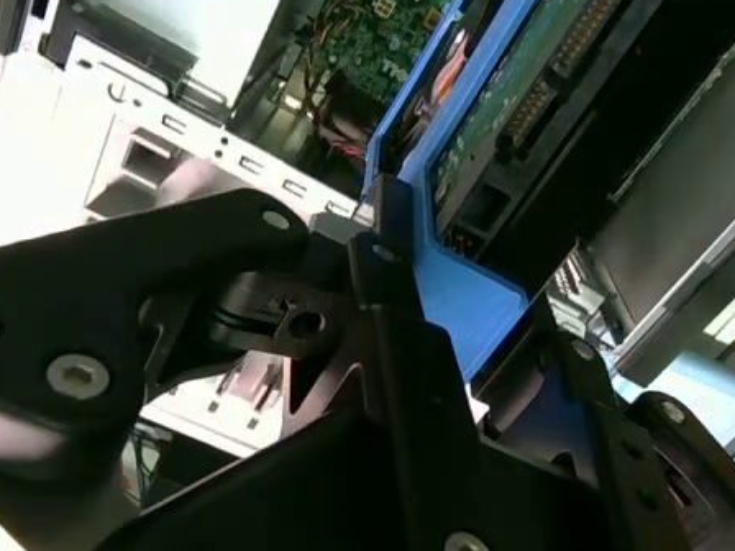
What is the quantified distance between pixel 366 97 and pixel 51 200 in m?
0.28

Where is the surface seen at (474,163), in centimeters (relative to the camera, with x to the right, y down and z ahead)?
(2.3, -2.4, 13.6)

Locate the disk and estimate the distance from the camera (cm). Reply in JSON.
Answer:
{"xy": [532, 79], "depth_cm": 12.7}

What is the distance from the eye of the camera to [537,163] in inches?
5.09

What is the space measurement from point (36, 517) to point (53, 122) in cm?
47.6

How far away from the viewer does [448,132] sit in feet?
0.51

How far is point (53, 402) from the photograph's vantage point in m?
0.07

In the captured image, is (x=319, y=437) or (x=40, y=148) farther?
(x=40, y=148)

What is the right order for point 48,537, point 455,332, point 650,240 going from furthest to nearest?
point 650,240 > point 455,332 > point 48,537

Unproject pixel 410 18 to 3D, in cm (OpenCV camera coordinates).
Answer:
(2.8, -16.1, 40.9)

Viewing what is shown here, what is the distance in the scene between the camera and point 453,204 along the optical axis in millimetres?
139

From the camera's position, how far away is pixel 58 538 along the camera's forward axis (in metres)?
0.07

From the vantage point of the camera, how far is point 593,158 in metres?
0.13

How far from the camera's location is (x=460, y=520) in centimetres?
6.7

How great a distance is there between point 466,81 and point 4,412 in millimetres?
126

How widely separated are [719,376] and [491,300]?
1.533 feet

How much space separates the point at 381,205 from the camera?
14.5cm

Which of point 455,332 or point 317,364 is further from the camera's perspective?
point 455,332
